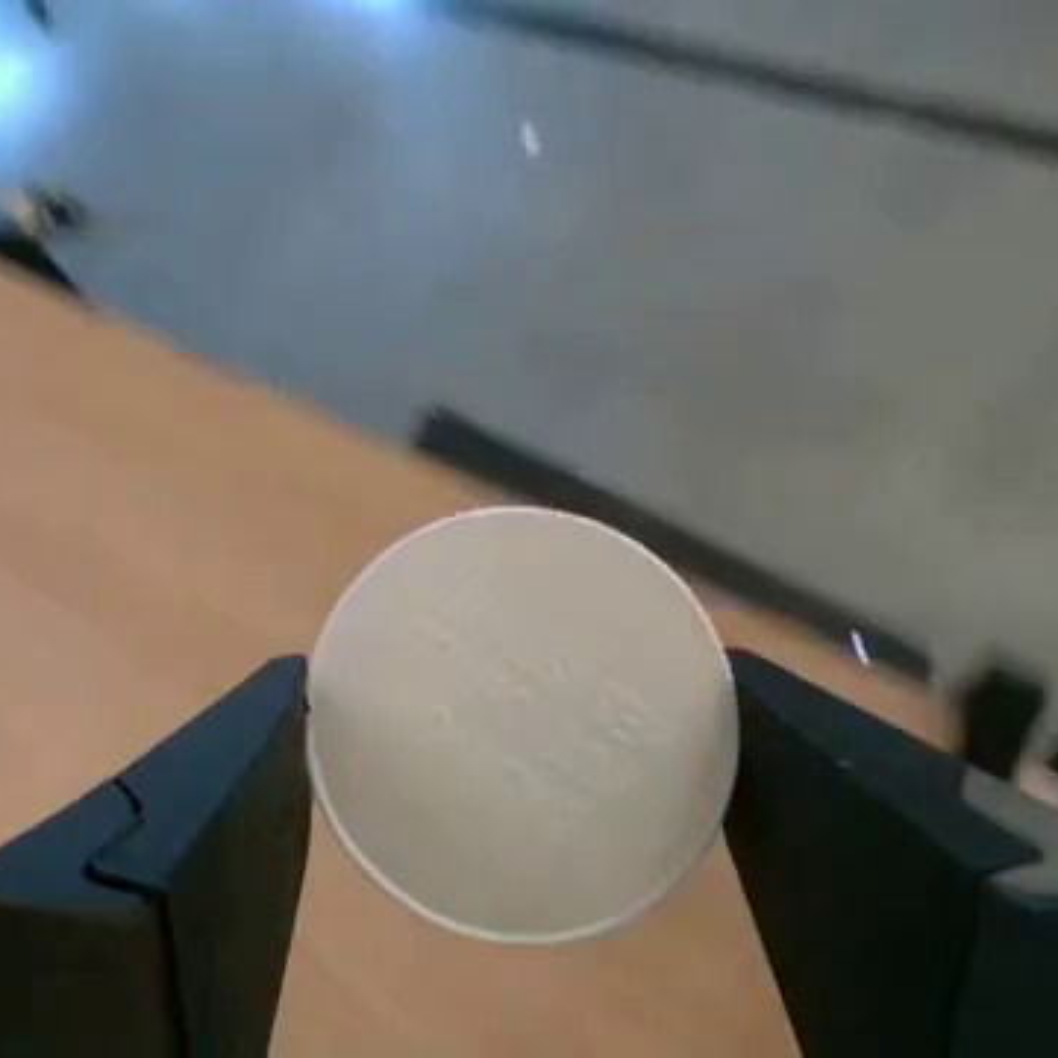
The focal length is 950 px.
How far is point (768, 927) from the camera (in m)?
0.089
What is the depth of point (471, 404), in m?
1.415
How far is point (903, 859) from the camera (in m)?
0.068
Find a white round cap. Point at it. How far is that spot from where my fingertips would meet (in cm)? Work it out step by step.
Where the fingertips would meet: at (520, 693), depth ≈ 10.9 cm
White round cap: at (521, 692), depth ≈ 9.6 cm
Ahead = object depth - fingertip depth = 9.6 - 10.9 = -1.3 cm
Right of the fingertips ≈ -0.1 cm
Down from the fingertips ≈ -0.2 cm
Distance = sqrt(ahead^2 + right^2 + down^2) = sqrt((-1.3)^2 + (-0.1)^2 + (-0.2)^2) = 1.3 cm
